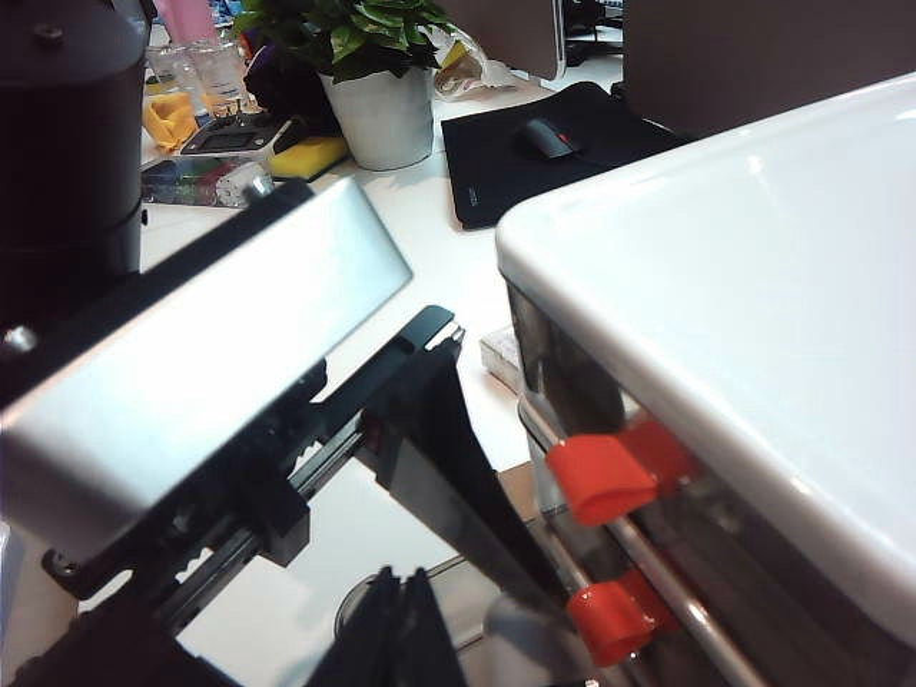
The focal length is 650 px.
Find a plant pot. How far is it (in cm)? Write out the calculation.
Pixel: (382, 110)
Edges: (375, 73), (381, 170)
Size in pixels = sqrt((381 - 375)^2 + (170 - 73)^2) = 97 px
Real size: about 13.8 cm
Distance = focal length * real size / size in pixels = 650 * 13.8 / 97 = 92.5 cm
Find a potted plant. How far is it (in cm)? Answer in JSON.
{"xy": [369, 49], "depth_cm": 82.4}
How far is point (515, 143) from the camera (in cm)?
88.1
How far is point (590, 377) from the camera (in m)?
0.13
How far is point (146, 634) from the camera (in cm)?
14.0
